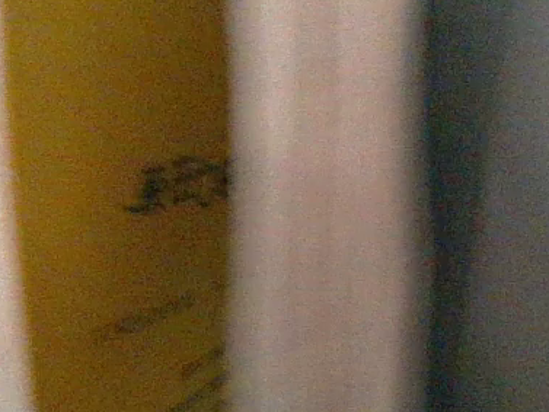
Q: How far off is the surface at [12, 8] from whoever took this picture (mm)? Reply in plain English.
A: The camera is 76 mm from the surface at [12, 8].
Q: Which of the two, the surface at [354, 396] or the surface at [22, 45], is further from the camera? Reply in plain English.
A: My answer is the surface at [22, 45].
Q: At what distance from the camera does the surface at [290, 312] appear (mm)? Reply in plain English.
A: Roughly 57 mm.
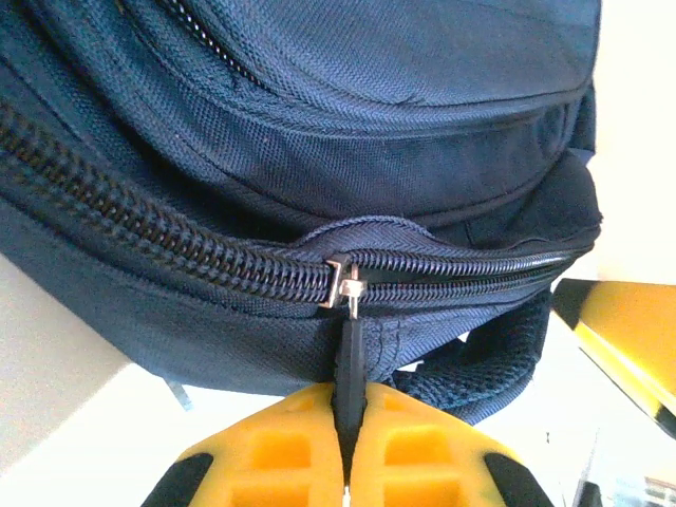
Q: How far off is the surface at [42, 162] from whoever took this picture (mm)? Reply in plain English.
A: The camera is 67 mm from the surface at [42, 162].
Q: Which of the two, the surface at [199, 105] or the surface at [450, 452], is further from the camera? Reply in plain English.
A: My answer is the surface at [199, 105].
Q: At what distance from the camera does the surface at [211, 212] appear (mm)? Reply in plain English.
A: Roughly 102 mm.
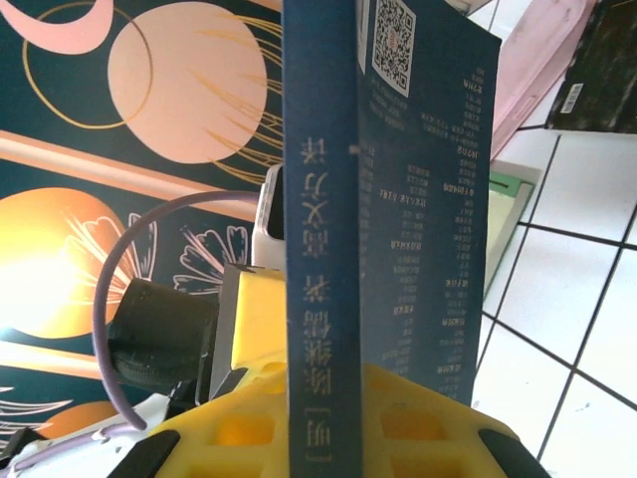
Q: How far off is the surface at [196, 308] from whoever took this picture (mm)? Reply in plain English.
A: The camera is 258 mm from the surface at [196, 308].
Q: Which of the two, the surface at [46, 369] or the surface at [392, 400], is further from the camera? Reply in plain English.
A: My answer is the surface at [46, 369].
Q: At what distance from the camera does the surface at [224, 85] appear (mm)? Reply in plain English.
A: Roughly 649 mm.
